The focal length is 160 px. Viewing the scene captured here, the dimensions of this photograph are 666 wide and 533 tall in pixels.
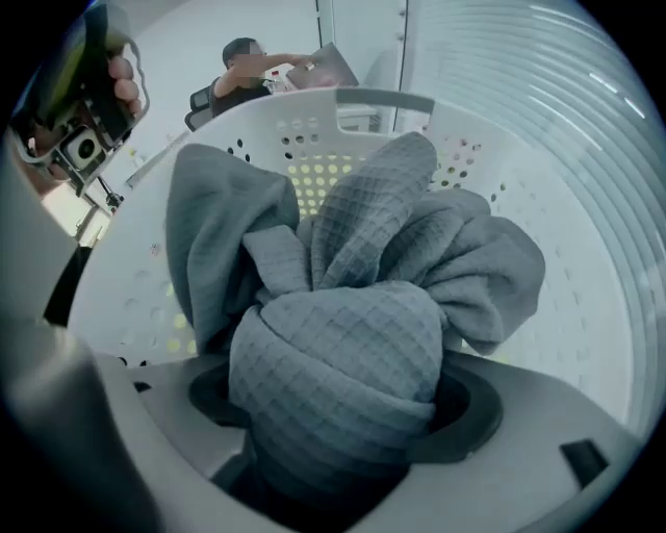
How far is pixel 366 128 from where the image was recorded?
62.1 cm

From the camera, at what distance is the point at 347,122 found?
587 mm
